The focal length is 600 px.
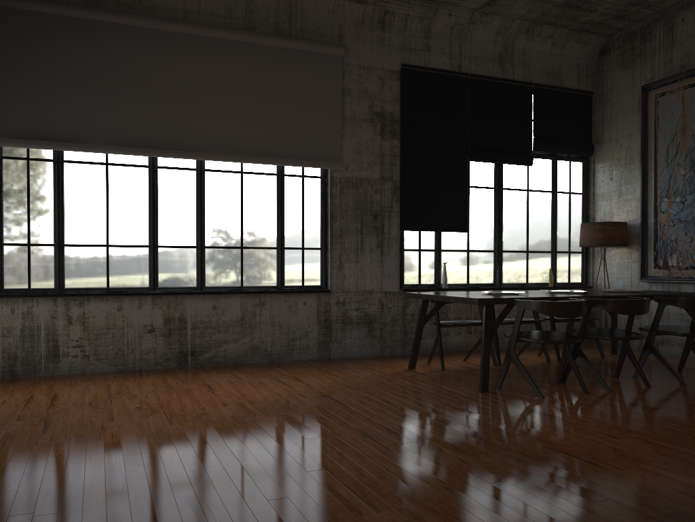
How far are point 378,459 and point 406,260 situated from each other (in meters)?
5.44

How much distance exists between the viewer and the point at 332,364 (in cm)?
821

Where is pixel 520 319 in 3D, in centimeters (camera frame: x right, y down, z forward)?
(182, 41, 632)

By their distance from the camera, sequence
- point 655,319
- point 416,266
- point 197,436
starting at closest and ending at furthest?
1. point 197,436
2. point 655,319
3. point 416,266

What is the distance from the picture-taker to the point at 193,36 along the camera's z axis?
7875 mm

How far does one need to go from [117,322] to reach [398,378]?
3605 millimetres

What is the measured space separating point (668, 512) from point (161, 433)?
3580 mm

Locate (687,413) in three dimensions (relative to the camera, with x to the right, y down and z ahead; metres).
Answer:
(3.10, 1.21, 5.48)

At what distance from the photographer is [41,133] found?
23.7ft

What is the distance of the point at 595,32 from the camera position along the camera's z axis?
396 inches

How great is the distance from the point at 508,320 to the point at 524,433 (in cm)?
371

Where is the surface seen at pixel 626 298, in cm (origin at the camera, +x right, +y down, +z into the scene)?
(331, 22, 716)

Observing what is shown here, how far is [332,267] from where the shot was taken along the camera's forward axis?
8737mm

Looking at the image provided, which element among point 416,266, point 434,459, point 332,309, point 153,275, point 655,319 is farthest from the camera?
point 416,266

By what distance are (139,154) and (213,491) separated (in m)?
5.23

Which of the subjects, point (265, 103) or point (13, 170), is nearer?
point (13, 170)

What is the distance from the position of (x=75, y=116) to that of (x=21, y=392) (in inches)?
132

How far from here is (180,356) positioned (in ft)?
26.0

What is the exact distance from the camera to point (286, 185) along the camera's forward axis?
855 centimetres

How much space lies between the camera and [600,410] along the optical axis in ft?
18.4

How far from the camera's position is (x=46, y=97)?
724cm

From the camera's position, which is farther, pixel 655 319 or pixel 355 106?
pixel 355 106

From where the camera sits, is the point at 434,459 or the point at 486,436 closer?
the point at 434,459
